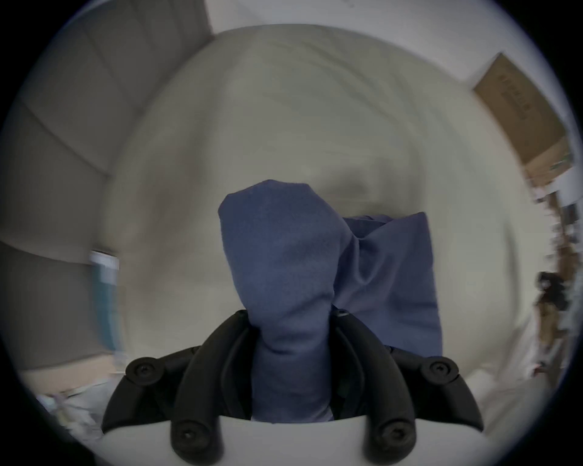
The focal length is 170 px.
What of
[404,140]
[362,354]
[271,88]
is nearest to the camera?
[362,354]

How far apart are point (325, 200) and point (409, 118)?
0.764 ft

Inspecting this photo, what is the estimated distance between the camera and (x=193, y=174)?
18.6 cm

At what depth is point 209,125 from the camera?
0.202 m

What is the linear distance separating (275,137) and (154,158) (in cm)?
19.4

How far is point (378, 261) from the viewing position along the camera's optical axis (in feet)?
0.552

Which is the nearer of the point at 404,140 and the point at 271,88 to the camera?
the point at 404,140

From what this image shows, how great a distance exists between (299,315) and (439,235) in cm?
20.1

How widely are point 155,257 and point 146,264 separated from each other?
0.020m

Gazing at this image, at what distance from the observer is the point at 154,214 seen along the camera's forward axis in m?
0.179

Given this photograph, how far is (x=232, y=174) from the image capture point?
0.183 m

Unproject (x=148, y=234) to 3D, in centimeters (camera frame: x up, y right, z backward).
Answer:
(-0.1, -18.6, -17.4)

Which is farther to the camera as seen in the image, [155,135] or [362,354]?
[155,135]

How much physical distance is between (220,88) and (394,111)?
12.15 inches

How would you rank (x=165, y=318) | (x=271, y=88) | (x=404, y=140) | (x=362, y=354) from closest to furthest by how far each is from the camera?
1. (x=362, y=354)
2. (x=165, y=318)
3. (x=404, y=140)
4. (x=271, y=88)

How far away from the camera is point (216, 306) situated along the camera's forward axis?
0.511ft

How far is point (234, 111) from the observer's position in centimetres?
20.6

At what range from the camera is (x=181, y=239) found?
0.560 feet

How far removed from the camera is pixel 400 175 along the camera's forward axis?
18.0 cm

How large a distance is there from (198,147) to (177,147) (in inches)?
1.63

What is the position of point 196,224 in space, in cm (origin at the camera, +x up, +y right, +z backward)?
(1.0, -10.6, -17.3)

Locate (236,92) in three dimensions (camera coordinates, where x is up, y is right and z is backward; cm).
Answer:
(24.0, -9.3, -21.8)

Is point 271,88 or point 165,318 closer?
point 165,318
